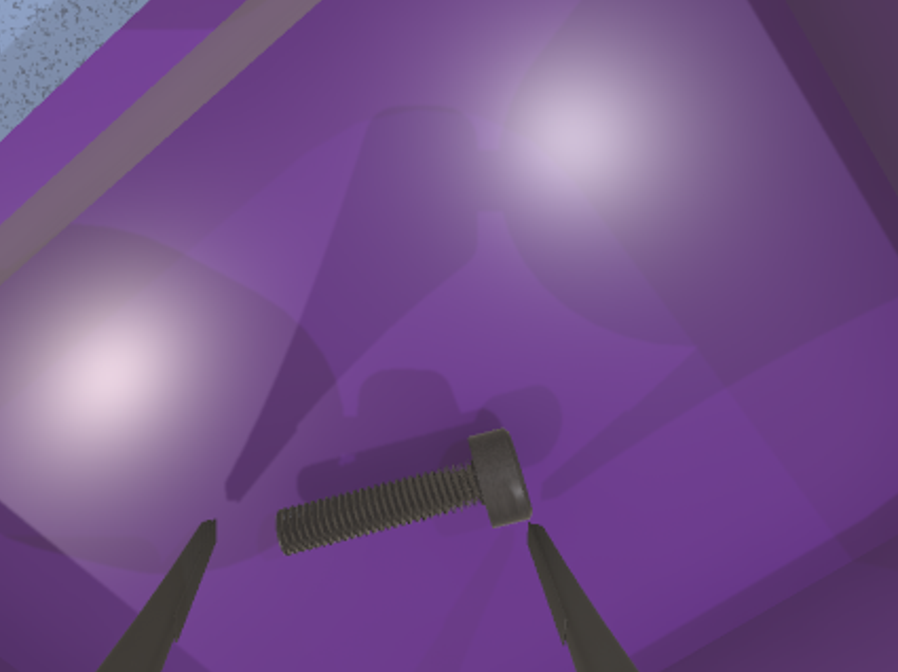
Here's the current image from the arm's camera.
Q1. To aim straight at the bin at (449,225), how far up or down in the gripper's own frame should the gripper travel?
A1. 8.3 cm up.

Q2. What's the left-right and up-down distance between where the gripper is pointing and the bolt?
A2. 1.1 cm right, 1.4 cm up.

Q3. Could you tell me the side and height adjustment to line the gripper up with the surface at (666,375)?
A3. 7.8 cm right, 4.2 cm up.

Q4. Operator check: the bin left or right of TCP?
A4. Right.

